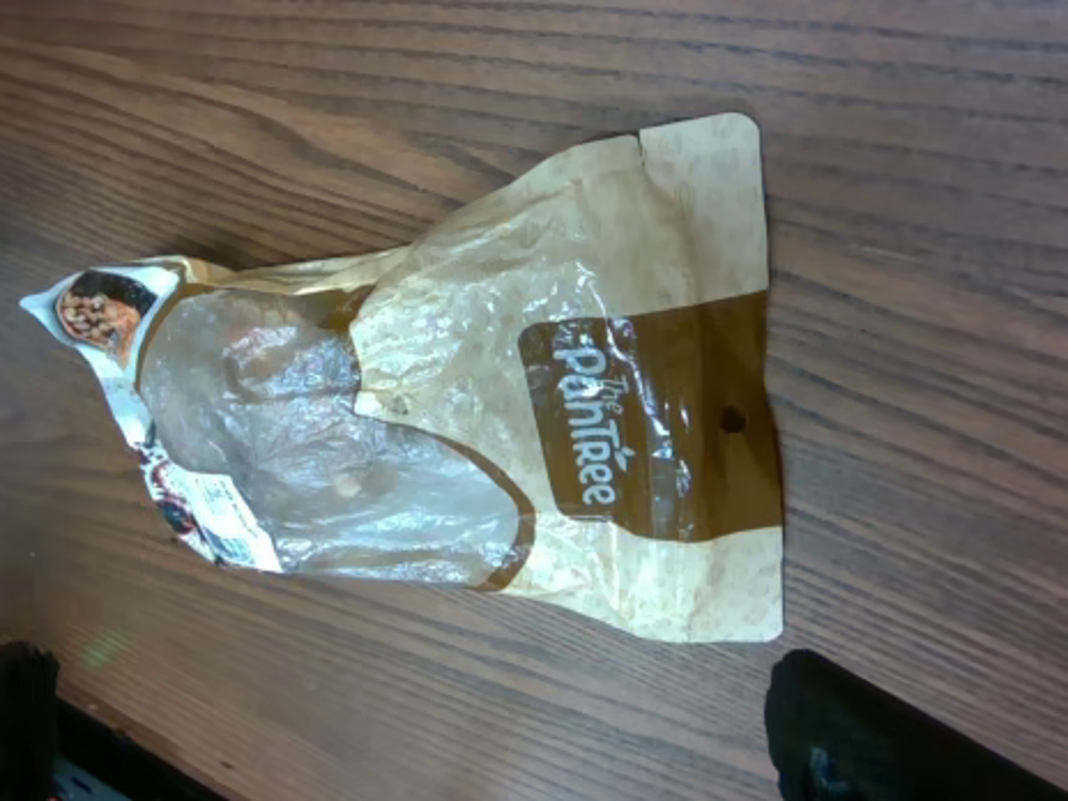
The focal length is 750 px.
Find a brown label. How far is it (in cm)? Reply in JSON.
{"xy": [652, 413], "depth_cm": 19.8}
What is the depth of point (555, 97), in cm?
19.5
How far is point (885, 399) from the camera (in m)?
0.190
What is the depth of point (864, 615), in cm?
21.5
